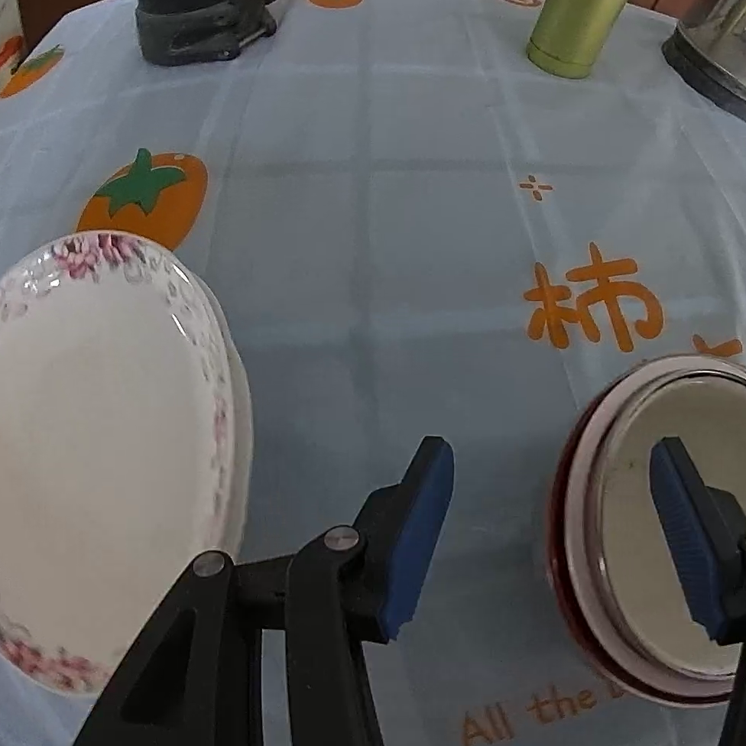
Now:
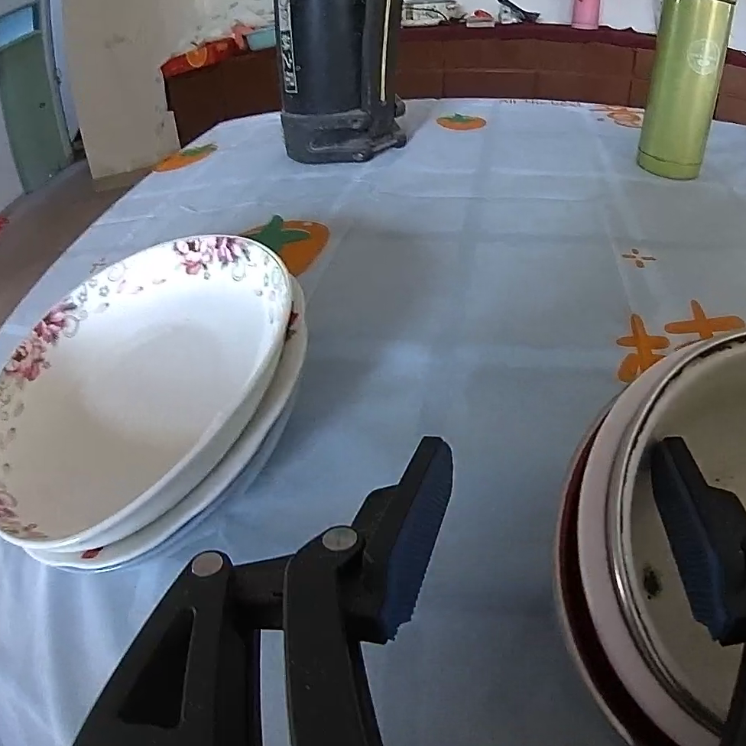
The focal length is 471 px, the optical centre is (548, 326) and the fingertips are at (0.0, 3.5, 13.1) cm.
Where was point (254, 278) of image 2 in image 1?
[154, 283]
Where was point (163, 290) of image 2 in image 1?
[54, 306]
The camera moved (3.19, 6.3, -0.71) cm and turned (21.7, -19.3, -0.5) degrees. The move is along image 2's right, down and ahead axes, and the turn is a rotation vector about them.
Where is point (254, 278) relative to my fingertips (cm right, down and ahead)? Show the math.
Match in image 1: (154, 283)
Lens distortion: noticeable, but triangulation still works here
With the camera's turn undone = (154, 283) rotated by (-21.7, 19.3, 0.5) degrees = (363, 456)
Parallax in y = 456 - 278 = 178 px
Pixels from centre = 456 - 326 = 130 px
Depth = (focal length * move down - pixels from centre * move ahead) / parallax = (471 * 6.3 - 130 * (-0.71)) / 178 = (2967.3 - (-92.3)) / 178 = 3059.6 / 178 = 17.2 cm
Right of the camera: about -12.6 cm
Down from the camera: about -2.0 cm
From the fingertips = (right, down, depth) - fingertips = (-12.6, -2.0, 17.2) - (0.0, 3.5, 13.1) = (-12.6, -5.5, 4.1) cm
Is that point where the fingertips would close? no
